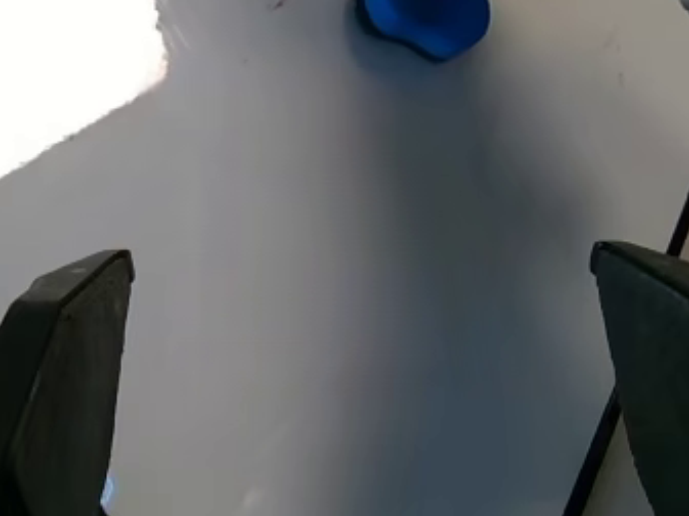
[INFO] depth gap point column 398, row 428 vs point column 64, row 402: 10.2 centimeters
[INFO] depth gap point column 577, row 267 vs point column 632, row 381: 12.4 centimeters
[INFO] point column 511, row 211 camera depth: 22.8 centimeters
